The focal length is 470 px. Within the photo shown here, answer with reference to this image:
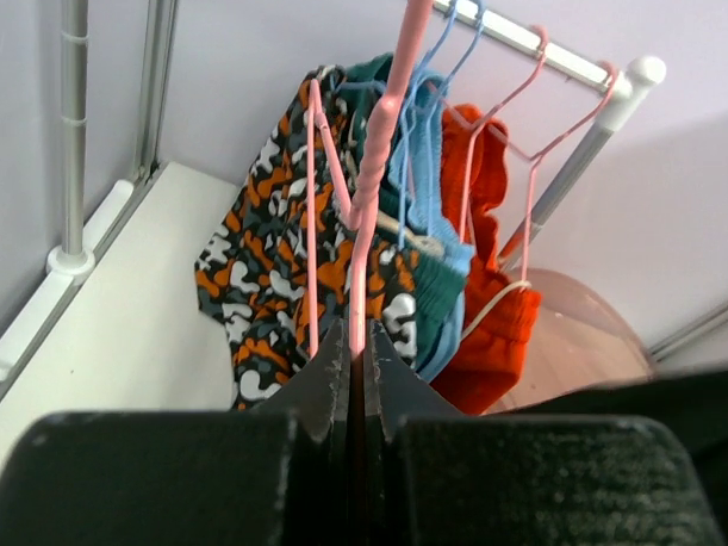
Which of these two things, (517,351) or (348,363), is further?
(517,351)

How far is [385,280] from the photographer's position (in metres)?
0.38

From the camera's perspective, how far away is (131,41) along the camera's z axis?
624 mm

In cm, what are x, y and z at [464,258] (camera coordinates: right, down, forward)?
(9.4, -1.5, 44.2)

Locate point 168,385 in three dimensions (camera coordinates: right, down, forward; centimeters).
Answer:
(-24.5, 14.0, 58.1)

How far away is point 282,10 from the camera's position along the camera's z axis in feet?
2.13

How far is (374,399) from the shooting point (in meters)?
0.08

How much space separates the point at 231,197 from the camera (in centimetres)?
84.4

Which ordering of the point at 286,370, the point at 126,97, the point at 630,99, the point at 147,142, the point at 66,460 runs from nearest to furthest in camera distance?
the point at 66,460
the point at 630,99
the point at 286,370
the point at 126,97
the point at 147,142

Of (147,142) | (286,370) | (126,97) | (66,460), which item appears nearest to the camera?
(66,460)

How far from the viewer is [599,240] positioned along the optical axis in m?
0.89

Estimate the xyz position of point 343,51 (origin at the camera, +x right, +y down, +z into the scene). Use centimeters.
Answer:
(-3.0, -32.5, 68.2)

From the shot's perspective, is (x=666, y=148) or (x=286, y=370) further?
(x=666, y=148)

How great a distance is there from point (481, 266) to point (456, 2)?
0.806ft

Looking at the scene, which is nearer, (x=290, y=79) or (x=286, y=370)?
(x=286, y=370)

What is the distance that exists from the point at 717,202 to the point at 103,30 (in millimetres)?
971

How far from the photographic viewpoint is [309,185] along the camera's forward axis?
0.50 meters

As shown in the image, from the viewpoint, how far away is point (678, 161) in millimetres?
754

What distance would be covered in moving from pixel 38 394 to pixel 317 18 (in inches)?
23.33

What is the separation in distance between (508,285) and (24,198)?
0.53 metres

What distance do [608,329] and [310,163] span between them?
0.77 m

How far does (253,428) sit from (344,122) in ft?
1.72

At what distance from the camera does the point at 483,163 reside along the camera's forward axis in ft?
1.88
